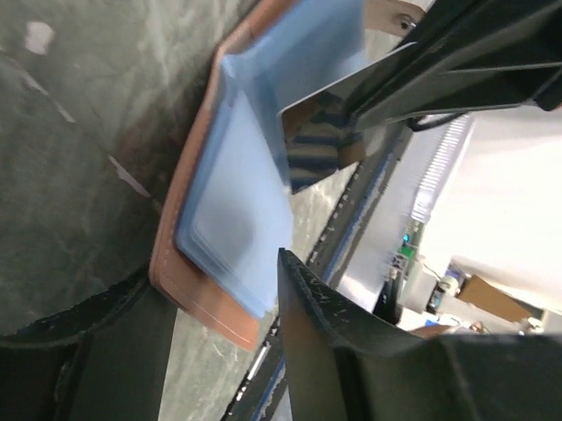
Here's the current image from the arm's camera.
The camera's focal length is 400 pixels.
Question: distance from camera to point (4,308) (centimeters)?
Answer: 10.0 cm.

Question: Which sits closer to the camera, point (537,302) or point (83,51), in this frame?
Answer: Point (83,51).

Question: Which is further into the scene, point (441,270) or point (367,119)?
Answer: Point (441,270).

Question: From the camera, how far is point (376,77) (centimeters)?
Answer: 15.2 cm.

